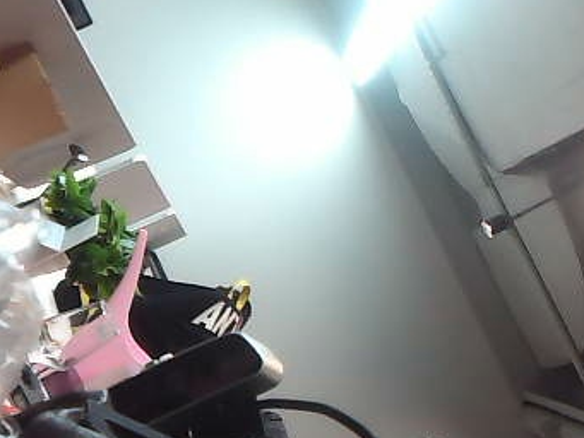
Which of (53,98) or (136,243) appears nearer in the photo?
(53,98)

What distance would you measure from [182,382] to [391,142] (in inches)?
193.83

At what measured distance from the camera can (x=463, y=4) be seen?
12.063ft

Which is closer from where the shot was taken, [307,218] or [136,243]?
[136,243]

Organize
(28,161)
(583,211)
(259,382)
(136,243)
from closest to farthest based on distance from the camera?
1. (259,382)
2. (136,243)
3. (28,161)
4. (583,211)

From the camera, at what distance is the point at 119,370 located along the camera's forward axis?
4.668 feet

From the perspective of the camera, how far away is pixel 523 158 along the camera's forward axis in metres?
3.909

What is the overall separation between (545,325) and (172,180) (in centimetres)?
250.9

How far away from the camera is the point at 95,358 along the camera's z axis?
4.524 feet

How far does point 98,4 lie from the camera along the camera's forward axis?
15.870ft

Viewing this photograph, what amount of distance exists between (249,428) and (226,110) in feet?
15.435

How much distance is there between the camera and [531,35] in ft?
10.620

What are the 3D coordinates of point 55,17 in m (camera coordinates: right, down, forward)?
(-0.383, -0.329, 1.297)

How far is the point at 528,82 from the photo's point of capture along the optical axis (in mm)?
3469

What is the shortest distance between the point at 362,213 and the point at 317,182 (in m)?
0.357

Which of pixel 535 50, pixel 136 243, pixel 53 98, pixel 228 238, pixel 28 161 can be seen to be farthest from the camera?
pixel 228 238

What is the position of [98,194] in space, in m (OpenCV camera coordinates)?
(-0.636, -0.085, 2.651)

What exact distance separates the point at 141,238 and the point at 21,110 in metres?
0.356

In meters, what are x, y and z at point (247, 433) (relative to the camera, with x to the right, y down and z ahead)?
(-0.017, 0.085, 0.316)

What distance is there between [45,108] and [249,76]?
3717 millimetres

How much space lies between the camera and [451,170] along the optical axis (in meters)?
5.073

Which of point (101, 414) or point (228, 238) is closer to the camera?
point (101, 414)

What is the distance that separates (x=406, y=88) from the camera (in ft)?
16.422
